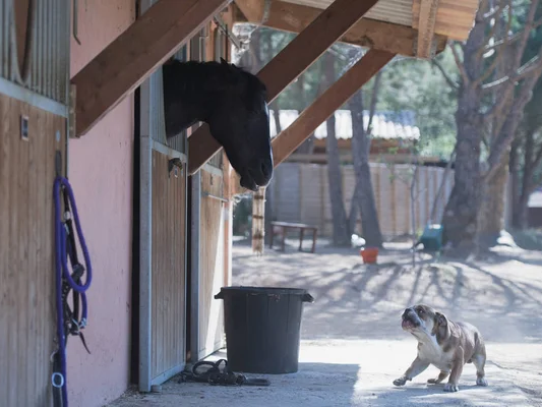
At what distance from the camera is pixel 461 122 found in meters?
40.8

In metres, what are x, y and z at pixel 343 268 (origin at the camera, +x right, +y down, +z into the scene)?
(1.40, 1.26, 36.78)

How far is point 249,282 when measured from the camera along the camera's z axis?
1294 inches

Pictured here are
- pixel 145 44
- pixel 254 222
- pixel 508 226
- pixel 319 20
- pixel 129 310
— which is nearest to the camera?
pixel 145 44

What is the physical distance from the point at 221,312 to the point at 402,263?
1813 centimetres

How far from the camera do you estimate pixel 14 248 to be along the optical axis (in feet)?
25.7

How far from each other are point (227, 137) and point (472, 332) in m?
2.81

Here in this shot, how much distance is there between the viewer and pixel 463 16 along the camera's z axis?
18237mm

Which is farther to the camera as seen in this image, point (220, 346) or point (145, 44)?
point (220, 346)

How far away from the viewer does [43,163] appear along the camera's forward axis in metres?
8.53

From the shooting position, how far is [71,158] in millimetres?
9983

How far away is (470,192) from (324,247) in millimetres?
7226

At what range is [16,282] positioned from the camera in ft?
25.8

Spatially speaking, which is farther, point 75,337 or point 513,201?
point 513,201

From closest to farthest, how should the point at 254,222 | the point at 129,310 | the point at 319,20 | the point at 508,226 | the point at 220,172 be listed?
1. the point at 129,310
2. the point at 319,20
3. the point at 220,172
4. the point at 254,222
5. the point at 508,226

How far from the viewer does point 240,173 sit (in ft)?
45.6

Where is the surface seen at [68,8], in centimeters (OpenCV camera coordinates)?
(-102, -98, 950)

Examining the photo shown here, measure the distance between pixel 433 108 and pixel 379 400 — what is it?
53660 millimetres

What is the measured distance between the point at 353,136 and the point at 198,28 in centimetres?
3676

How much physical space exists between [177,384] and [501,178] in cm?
3505

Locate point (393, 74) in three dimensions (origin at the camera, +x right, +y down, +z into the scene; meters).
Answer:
(4.18, -4.40, 64.76)

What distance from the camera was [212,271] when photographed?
18468mm

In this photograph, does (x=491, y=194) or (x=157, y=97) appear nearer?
(x=157, y=97)
